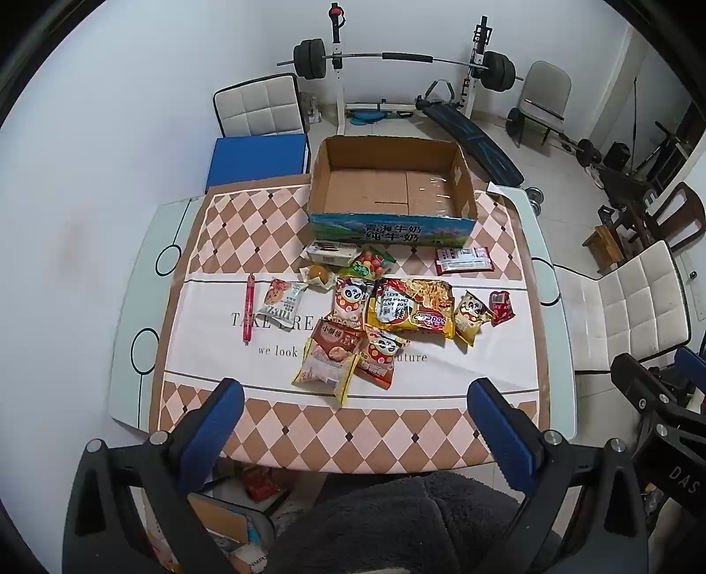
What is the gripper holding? Nothing
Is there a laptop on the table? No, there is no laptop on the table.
What distance is the table seen at (132, 354) from the camera at (centimetres)? Return JSON. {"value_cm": 51.9}
Estimate the camera's range to the red sausage stick seen at (249, 309). I need it in centimetres. Return JSON. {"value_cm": 54.2}
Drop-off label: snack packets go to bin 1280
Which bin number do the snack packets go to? Bin 1280
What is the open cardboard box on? The open cardboard box is on the table with the diamond-patterned cover.
